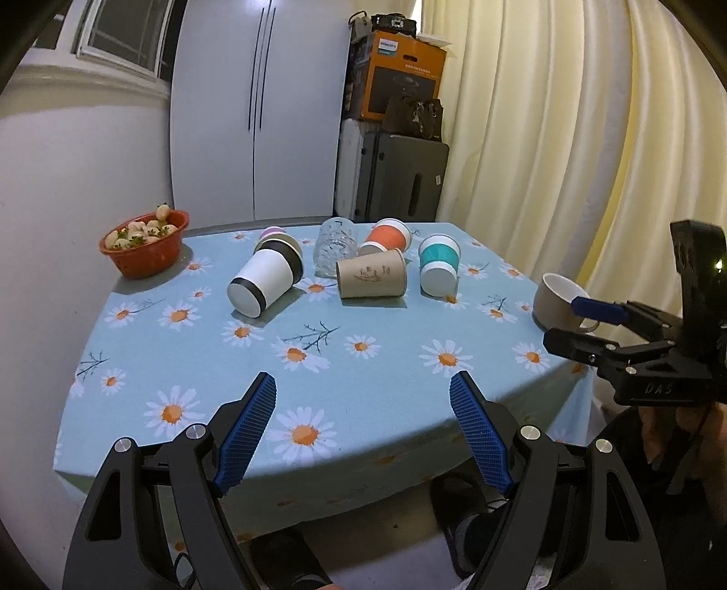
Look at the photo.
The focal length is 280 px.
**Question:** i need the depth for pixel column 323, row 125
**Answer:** Roughly 139.8 centimetres from the viewpoint.

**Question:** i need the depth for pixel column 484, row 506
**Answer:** Roughly 45.4 centimetres from the viewpoint.

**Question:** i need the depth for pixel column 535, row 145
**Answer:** Roughly 83.4 centimetres from the viewpoint.

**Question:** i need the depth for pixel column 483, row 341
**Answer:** Roughly 35.0 centimetres from the viewpoint.

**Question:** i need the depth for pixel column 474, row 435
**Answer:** Roughly 8.7 centimetres from the viewpoint.

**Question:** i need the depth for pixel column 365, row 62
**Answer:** Roughly 106.0 centimetres from the viewpoint.

